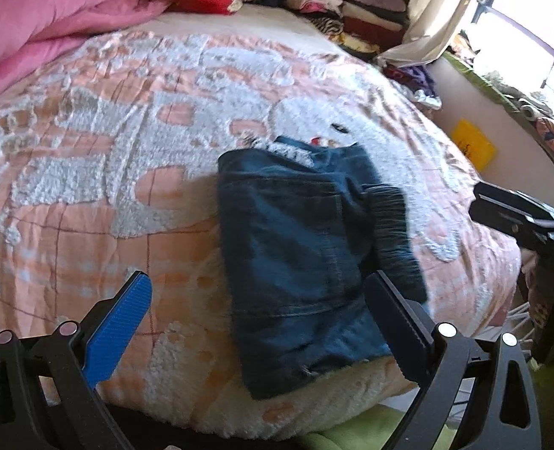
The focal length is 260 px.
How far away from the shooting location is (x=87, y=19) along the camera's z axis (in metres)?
0.331

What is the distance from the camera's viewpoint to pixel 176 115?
265mm

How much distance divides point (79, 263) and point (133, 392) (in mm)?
100

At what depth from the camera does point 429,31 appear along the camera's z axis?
1.214m

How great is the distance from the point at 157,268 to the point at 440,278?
0.271m

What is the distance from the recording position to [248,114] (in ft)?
0.997

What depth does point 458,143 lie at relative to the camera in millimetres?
1352

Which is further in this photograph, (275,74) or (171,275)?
(275,74)

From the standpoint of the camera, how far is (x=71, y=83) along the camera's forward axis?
239 mm

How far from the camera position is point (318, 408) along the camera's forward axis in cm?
17.5

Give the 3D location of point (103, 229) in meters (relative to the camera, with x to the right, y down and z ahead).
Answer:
(-0.133, 0.006, 0.170)

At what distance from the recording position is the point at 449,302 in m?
0.228

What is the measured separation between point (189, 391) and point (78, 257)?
12.4cm

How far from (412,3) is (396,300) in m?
2.254

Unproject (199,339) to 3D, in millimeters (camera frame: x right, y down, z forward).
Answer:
(-52, 79, 162)

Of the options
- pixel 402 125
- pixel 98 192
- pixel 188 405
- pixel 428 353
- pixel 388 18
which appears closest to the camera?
pixel 428 353

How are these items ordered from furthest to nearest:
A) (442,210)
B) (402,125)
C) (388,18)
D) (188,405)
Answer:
(388,18), (402,125), (442,210), (188,405)

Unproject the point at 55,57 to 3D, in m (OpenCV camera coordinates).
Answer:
(-0.461, -0.344, 0.312)

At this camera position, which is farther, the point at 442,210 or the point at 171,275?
the point at 442,210

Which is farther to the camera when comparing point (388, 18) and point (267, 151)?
point (388, 18)

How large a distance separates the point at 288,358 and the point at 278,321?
0.024 metres

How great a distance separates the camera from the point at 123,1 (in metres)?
0.472

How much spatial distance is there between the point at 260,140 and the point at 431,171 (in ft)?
0.934
